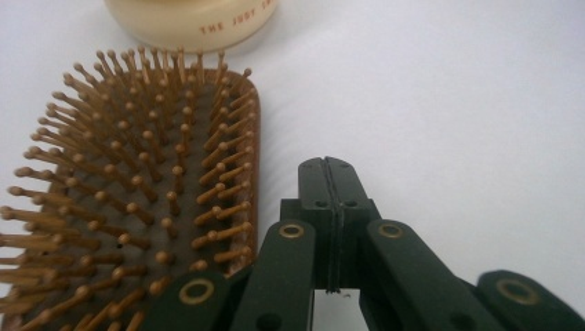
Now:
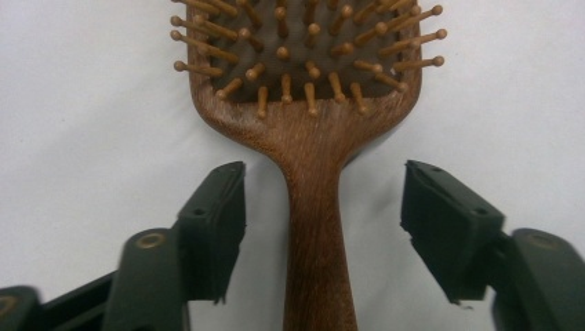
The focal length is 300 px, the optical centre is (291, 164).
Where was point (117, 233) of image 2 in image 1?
out of view
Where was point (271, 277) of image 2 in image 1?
out of view
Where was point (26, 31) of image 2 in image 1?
out of view
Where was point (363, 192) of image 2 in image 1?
out of view
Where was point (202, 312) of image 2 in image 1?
out of view
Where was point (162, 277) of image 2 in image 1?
on the gripper
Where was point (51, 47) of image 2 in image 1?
out of view
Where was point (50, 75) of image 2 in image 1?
out of view
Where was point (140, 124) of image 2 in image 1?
out of view
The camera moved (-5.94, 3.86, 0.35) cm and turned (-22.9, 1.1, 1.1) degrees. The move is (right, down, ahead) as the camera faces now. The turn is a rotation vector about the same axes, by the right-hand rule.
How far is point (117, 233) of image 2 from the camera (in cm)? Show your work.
Match in image 1: out of view, so can't triangulate
Estimated depth ≈ 11.2 cm
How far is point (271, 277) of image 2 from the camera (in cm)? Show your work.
Match in image 1: out of view, so can't triangulate
Estimated depth ≈ 11.2 cm
